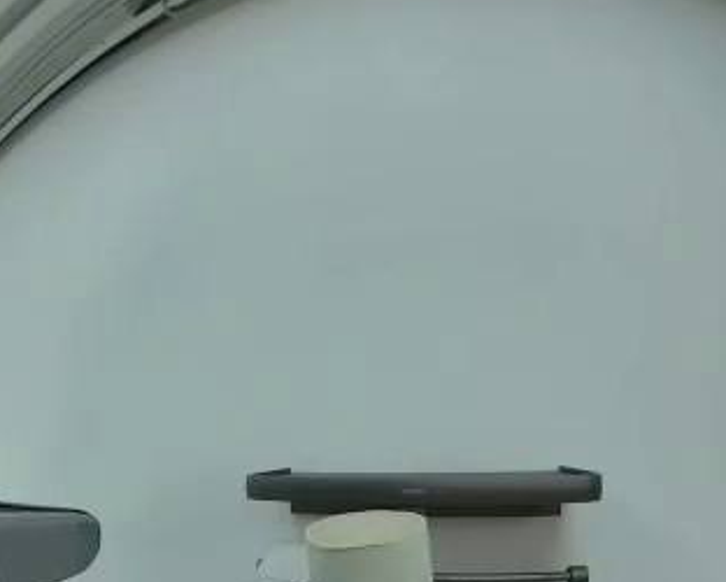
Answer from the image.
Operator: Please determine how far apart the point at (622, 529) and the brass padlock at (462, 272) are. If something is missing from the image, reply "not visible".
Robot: not visible
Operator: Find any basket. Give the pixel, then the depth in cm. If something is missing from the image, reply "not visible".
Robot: not visible
